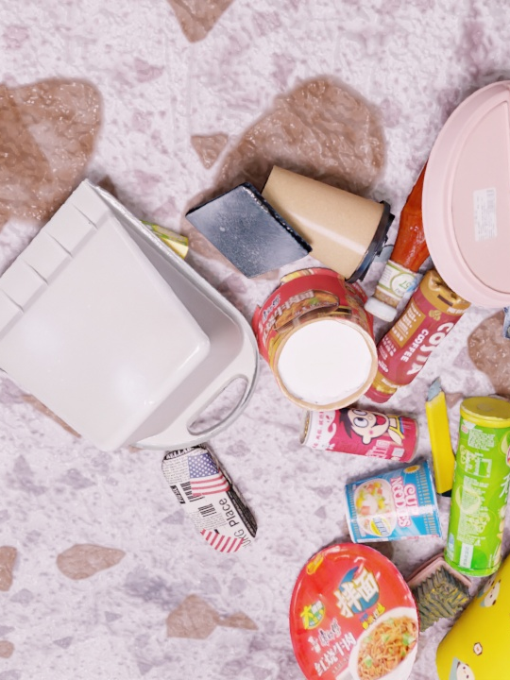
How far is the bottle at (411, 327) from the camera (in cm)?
95.2
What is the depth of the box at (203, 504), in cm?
103.6
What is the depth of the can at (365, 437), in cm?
101.3
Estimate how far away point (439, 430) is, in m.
1.047
